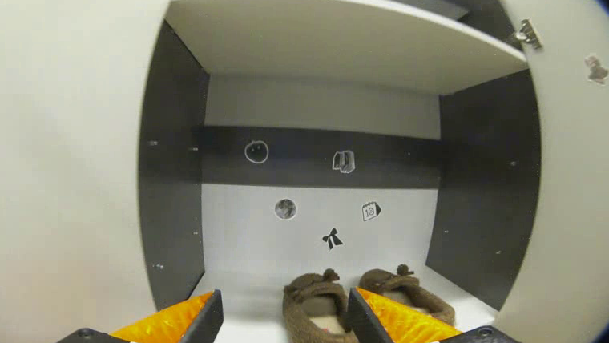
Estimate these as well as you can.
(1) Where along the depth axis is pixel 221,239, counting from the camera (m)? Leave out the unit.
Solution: 0.452
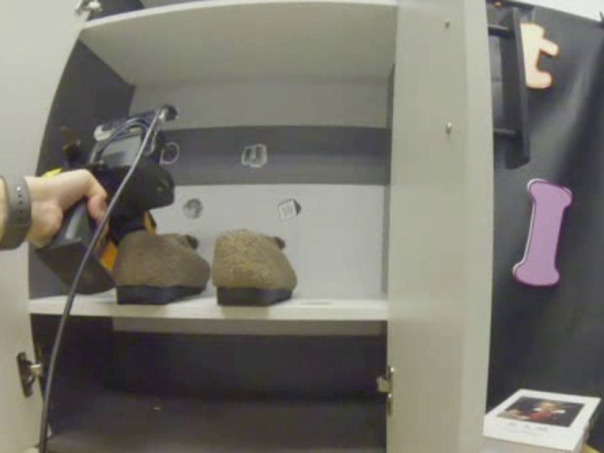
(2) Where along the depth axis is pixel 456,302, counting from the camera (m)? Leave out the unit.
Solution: 0.213
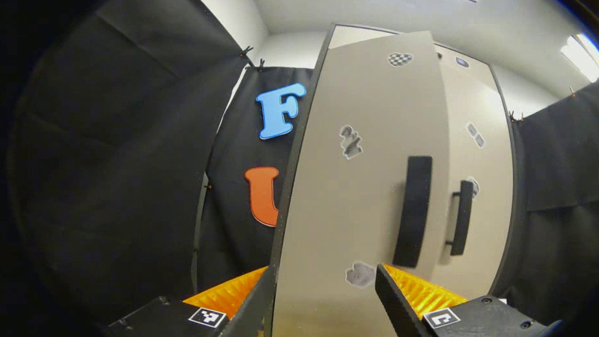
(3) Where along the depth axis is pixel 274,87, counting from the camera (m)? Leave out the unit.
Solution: 1.166
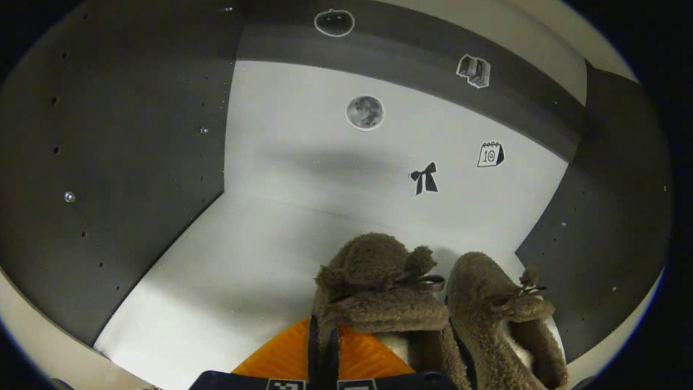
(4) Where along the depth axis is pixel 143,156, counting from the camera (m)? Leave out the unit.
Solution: 0.125
